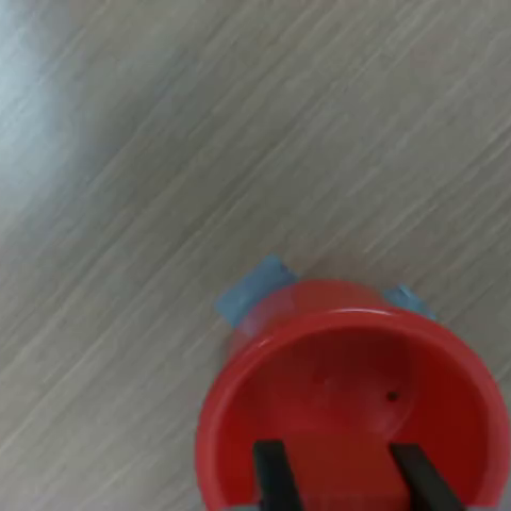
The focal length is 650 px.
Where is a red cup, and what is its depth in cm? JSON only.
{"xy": [327, 361], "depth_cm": 26.8}
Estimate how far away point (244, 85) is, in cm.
25.1
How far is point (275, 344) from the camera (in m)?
0.193
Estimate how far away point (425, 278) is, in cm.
26.3
